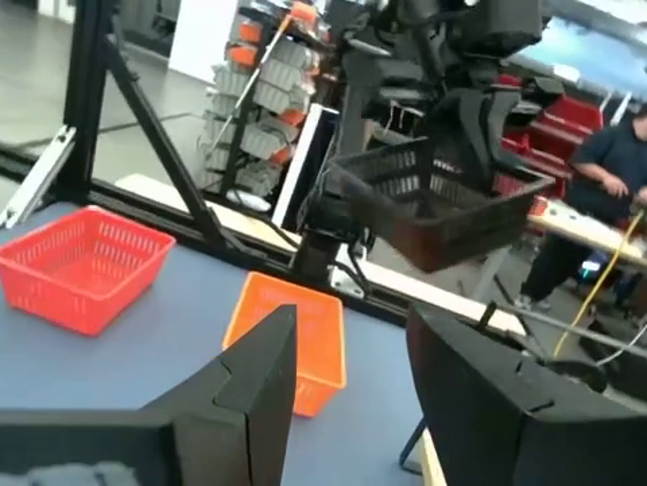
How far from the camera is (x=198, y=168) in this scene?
2469 mm

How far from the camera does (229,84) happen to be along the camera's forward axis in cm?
231.8

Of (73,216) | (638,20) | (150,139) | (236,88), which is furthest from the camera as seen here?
(638,20)

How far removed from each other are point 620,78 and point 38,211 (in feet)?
13.90

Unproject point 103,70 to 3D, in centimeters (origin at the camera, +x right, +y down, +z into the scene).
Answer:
(-27.1, -21.1, 52.2)

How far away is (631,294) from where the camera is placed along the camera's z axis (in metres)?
2.99

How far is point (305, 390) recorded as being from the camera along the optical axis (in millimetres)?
378

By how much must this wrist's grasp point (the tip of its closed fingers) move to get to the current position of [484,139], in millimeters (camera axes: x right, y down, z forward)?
(128, -105, 260)

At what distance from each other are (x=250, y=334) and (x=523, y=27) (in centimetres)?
35.0

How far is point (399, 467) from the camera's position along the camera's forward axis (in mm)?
390

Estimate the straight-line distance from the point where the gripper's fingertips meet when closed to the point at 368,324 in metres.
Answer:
0.48

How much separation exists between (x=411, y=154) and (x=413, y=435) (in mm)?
253

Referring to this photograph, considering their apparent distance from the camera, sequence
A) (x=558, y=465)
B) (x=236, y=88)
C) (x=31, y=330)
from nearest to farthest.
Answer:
(x=558, y=465), (x=31, y=330), (x=236, y=88)

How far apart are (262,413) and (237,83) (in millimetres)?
2431

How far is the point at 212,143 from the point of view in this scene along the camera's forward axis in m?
2.45

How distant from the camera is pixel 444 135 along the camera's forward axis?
378 mm

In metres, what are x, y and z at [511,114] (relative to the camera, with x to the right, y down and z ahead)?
(0.176, -0.121, 0.413)

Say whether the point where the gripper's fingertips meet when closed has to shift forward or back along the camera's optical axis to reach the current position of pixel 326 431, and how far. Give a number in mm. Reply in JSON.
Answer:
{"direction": "forward", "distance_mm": 287}

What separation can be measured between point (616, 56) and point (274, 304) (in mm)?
4116

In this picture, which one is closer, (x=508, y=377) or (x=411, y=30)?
(x=508, y=377)

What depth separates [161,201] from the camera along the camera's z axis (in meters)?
0.64

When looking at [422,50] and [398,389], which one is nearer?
[422,50]

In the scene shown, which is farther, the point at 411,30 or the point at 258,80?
the point at 258,80

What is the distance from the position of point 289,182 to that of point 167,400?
7.309ft

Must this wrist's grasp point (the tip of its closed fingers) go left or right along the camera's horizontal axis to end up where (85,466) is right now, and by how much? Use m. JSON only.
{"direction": "left", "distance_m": 0.026}

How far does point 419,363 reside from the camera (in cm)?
9.6

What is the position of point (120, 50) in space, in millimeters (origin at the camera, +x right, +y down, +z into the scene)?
(-243, -230, 511)
